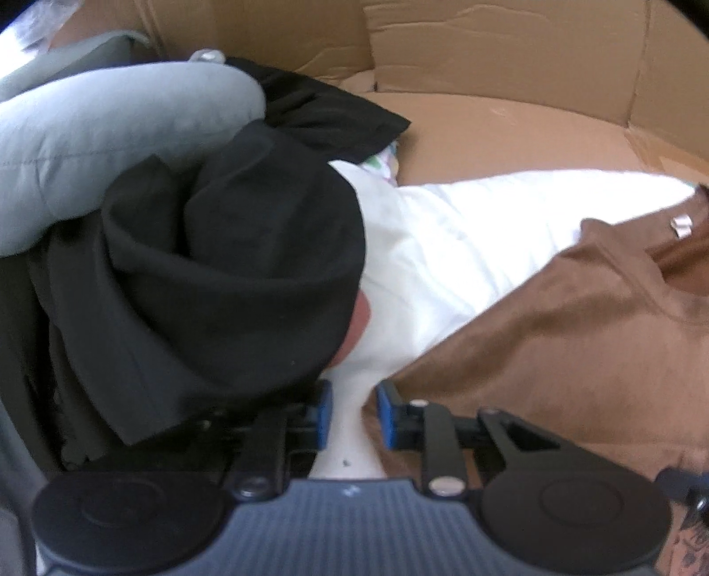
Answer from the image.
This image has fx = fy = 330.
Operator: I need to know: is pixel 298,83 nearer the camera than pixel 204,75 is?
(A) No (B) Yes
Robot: A
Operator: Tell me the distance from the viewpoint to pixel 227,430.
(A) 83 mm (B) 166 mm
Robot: A
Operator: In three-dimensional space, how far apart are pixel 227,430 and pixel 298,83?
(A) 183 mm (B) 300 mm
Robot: B
